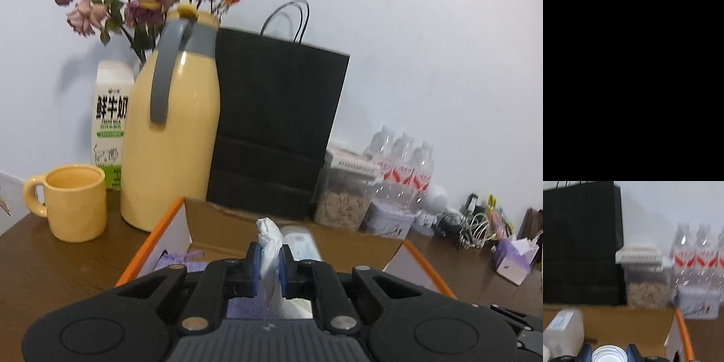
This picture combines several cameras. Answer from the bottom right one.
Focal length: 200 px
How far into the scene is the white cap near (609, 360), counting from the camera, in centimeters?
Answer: I'd say 11.2 centimeters.
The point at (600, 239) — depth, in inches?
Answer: 17.8 inches.
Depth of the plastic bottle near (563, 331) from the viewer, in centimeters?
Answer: About 24.1 centimeters from the camera.
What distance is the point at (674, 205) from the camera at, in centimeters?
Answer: 53.2 centimeters.
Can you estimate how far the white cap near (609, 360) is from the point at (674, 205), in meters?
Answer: roughly 0.504 meters
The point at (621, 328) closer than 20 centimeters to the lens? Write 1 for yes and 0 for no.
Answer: 0
